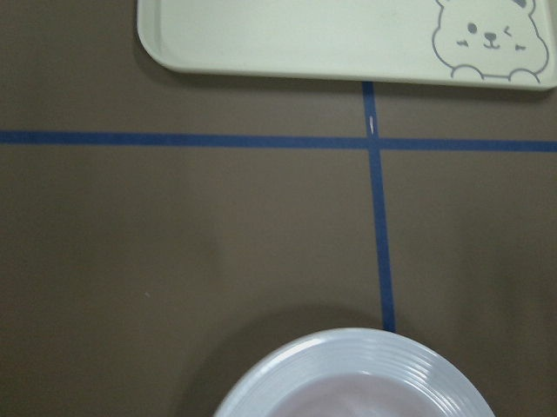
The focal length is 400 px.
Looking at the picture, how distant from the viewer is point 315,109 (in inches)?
13.28

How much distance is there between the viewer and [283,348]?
0.262m

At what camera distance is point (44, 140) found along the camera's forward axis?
0.306 metres

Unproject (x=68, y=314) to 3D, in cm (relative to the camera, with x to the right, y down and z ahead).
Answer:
(-14.8, 7.3, 28.5)

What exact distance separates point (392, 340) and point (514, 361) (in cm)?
12.4

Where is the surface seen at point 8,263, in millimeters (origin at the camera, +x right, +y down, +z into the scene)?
(-192, 38, 286)

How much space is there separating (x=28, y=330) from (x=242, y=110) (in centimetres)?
22.4

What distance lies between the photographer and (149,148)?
0.314m

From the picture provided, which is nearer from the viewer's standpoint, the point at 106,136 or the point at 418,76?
the point at 106,136

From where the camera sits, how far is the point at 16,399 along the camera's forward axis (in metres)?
0.270

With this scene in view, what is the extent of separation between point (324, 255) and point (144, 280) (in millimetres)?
135

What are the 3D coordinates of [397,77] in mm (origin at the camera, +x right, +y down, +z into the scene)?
(100, -112, 341)

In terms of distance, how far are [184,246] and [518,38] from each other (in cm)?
35.5

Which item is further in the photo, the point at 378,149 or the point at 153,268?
the point at 378,149

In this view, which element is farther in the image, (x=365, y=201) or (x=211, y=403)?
(x=365, y=201)

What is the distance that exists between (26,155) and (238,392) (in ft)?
0.758

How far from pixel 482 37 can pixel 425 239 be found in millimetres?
199

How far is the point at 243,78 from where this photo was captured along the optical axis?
0.334m

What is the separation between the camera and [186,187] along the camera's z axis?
31.2cm

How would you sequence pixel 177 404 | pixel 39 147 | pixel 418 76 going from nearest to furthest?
pixel 177 404 < pixel 39 147 < pixel 418 76

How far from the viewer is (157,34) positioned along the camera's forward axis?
0.326 m

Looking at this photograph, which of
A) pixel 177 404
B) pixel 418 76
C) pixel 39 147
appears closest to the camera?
pixel 177 404

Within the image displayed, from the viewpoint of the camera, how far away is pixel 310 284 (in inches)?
12.17
